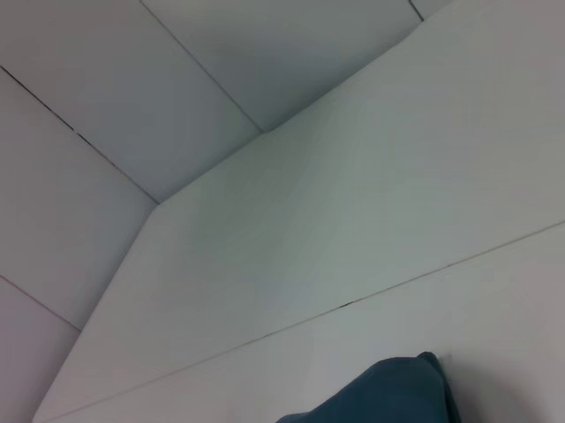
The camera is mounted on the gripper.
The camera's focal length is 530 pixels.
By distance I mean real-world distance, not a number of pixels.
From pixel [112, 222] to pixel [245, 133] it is 39.3 centimetres.
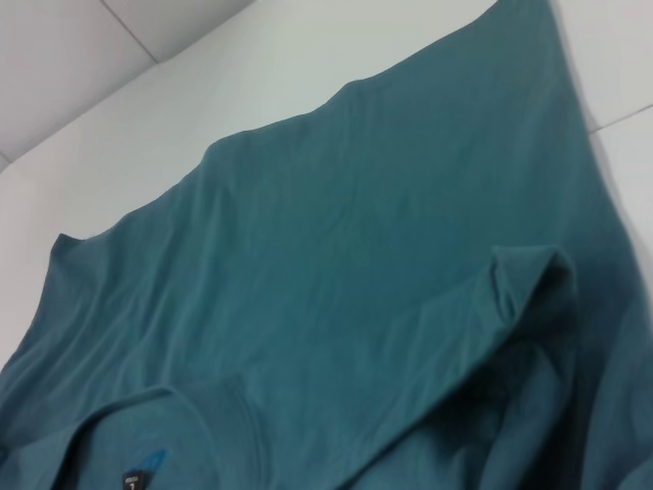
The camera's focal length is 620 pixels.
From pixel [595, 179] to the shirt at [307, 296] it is 17.6 centimetres.
